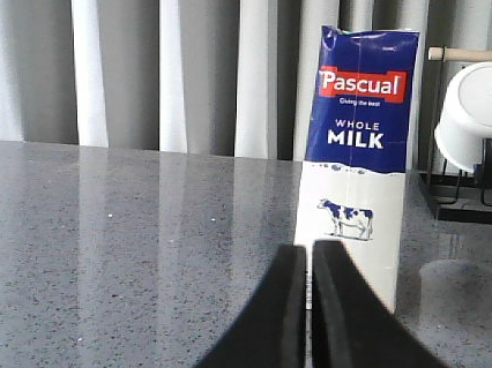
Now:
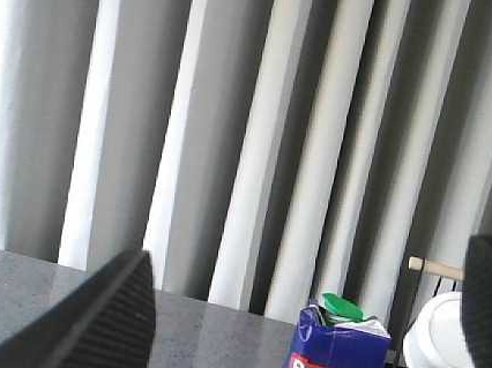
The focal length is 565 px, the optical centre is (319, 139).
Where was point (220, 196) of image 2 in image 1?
[226, 50]
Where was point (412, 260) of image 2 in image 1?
[432, 50]
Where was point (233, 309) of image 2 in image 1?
[262, 159]
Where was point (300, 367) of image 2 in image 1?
[331, 77]
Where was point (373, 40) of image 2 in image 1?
out of view
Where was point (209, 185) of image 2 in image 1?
[213, 37]
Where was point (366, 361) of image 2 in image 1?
[398, 60]
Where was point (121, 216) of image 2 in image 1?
[132, 86]
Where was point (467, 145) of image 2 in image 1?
out of view
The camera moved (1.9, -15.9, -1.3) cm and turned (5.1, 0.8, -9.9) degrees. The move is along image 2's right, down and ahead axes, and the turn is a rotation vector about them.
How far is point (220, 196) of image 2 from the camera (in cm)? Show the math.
Same point in image 1: (226, 50)
Lens distortion: small
Corrected for the turn = (226, 50) rotated by (-5.1, -0.8, 9.9) degrees = (231, 85)
Disparity in y = 85 - 196 = -111 px
Pixels from centre = 85 - 139 = -54 px
Depth = (focal length * move down - pixels from centre * move ahead) / disparity = (565 * (-15.9) - (-54) * (-1.3)) / (-111) = (-8983.5 - 70.2) / (-111) = -9053.7 / (-111) = 81.6 cm
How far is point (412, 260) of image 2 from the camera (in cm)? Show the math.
Same point in image 1: (432, 50)
Lens distortion: small
Corrected for the turn = (432, 50) rotated by (-5.1, -0.8, 9.9) degrees = (432, 121)
Disparity in y = 121 - 260 = -139 px
Pixels from centre = 121 - 139 = -18 px
Depth = (focal length * move down - pixels from centre * move ahead) / disparity = (565 * (-15.9) - (-18) * (-1.3)) / (-139) = (-8983.5 - 23.4) / (-139) = -9006.9 / (-139) = 64.8 cm
